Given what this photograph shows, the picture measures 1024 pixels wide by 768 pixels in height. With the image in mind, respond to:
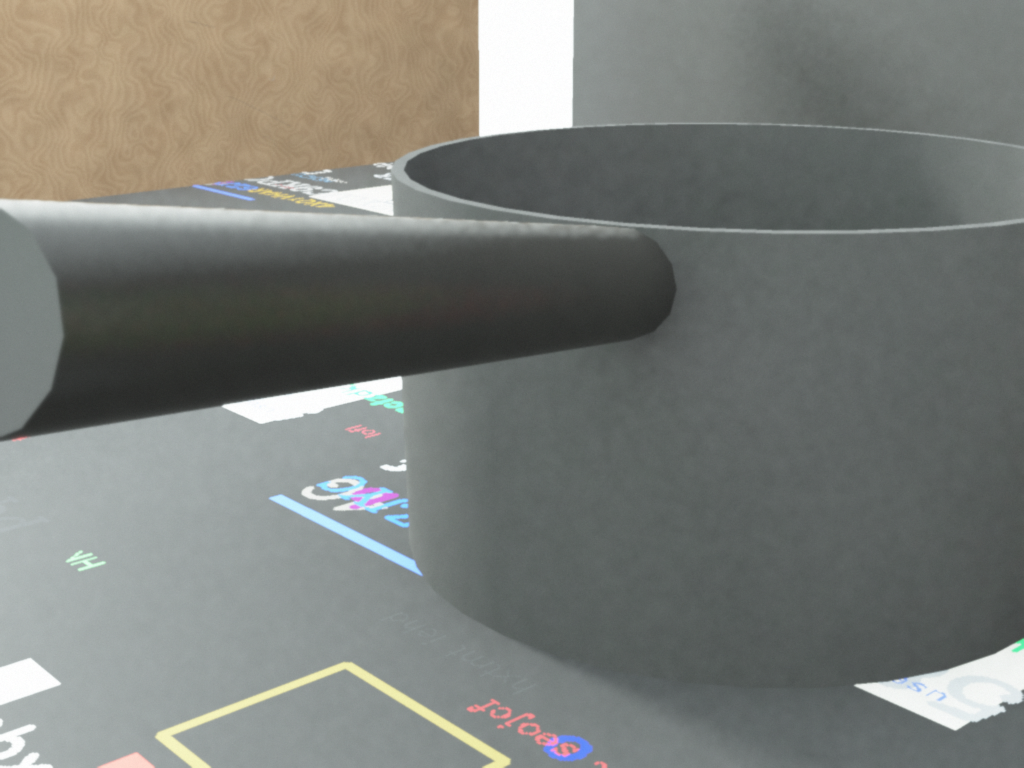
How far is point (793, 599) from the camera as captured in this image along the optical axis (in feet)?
0.968

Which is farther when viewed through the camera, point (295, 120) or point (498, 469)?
point (295, 120)

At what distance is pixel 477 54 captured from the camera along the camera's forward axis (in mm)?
1036

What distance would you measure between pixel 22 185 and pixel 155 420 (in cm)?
42.4

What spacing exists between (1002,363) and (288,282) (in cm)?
18.0

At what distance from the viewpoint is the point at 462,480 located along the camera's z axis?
32.3cm

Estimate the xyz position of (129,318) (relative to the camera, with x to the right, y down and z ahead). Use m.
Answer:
(-0.035, -0.006, 0.133)

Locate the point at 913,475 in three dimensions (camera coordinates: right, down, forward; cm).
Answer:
(7.9, 1.8, 29.0)

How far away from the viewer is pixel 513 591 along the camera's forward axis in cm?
31.8

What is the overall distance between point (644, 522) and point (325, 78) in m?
0.715

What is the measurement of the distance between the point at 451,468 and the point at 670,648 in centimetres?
6.3

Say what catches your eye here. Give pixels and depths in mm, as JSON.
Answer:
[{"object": "pot", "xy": [648, 465], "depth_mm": 292}]

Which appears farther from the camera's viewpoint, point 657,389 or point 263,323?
point 657,389

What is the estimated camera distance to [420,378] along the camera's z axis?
334 millimetres

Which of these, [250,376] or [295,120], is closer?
[250,376]

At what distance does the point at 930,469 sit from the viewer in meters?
0.291

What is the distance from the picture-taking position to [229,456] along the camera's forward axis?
0.436 metres

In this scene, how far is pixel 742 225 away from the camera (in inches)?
17.22
